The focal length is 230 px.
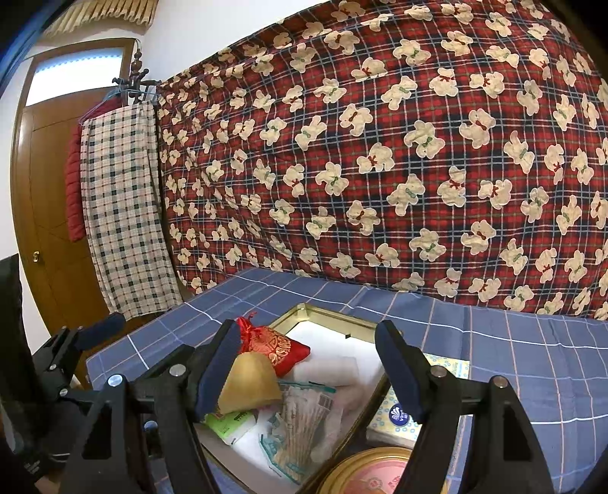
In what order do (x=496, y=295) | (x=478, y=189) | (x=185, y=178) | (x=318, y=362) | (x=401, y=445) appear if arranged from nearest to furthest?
1. (x=401, y=445)
2. (x=318, y=362)
3. (x=478, y=189)
4. (x=496, y=295)
5. (x=185, y=178)

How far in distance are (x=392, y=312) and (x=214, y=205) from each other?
0.670m

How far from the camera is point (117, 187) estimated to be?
27.90 inches

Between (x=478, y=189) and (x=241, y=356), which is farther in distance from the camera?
(x=478, y=189)

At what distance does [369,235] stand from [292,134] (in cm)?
28.8

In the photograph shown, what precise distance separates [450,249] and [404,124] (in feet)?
0.841

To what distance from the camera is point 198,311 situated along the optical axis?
0.500 m

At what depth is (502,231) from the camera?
330 mm

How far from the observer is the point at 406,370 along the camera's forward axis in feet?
0.243

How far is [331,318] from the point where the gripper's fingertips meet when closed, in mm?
271

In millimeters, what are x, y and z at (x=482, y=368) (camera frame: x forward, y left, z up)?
(257, -272, -165)

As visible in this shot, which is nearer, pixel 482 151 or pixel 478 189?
pixel 482 151

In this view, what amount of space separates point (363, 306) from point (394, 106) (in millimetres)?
410

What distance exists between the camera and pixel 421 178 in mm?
376

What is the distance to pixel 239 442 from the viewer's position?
8.09 inches

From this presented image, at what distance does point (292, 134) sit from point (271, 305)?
0.394m

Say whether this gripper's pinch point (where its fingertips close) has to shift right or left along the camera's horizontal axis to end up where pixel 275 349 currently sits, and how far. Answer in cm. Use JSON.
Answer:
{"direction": "left", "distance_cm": 3.9}

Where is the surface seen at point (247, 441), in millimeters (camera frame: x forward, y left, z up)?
(208, 69, -211)

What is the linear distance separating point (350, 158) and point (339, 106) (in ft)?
0.394

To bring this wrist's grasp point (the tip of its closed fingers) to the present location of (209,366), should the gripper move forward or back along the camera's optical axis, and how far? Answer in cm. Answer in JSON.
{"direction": "back", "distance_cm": 5.2}

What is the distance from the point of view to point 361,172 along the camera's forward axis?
429mm

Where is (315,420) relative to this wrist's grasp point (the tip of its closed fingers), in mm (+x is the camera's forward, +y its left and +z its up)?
(74, -8, -129)

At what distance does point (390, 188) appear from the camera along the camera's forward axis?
41.5 centimetres

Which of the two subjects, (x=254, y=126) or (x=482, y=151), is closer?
(x=482, y=151)

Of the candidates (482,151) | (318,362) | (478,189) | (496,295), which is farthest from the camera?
(496,295)

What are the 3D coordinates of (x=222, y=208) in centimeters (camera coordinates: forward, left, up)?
(75.0, 28.7, 18.1)

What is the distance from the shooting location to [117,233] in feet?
2.483
